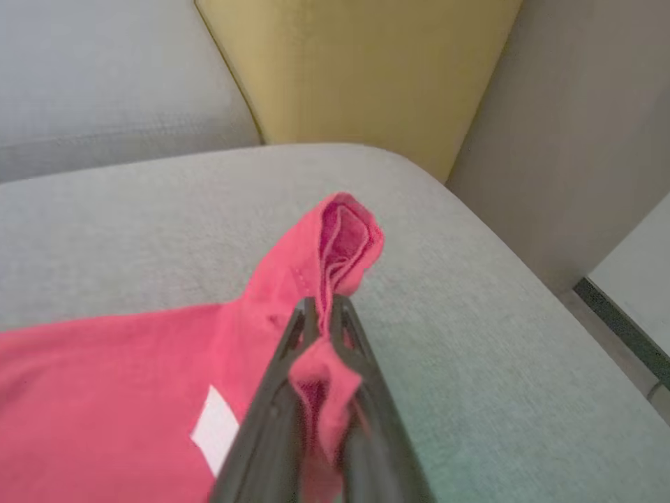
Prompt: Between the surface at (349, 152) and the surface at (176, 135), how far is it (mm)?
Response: ~215 millimetres

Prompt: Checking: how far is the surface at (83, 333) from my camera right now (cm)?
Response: It's roughly 16.3 centimetres from the lens.

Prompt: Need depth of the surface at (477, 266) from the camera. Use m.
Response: Estimated at 0.253 metres.

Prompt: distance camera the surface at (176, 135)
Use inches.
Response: That's 16.4 inches.

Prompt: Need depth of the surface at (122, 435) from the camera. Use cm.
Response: Roughly 13.3 centimetres.

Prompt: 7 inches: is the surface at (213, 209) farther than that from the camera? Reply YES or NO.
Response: YES

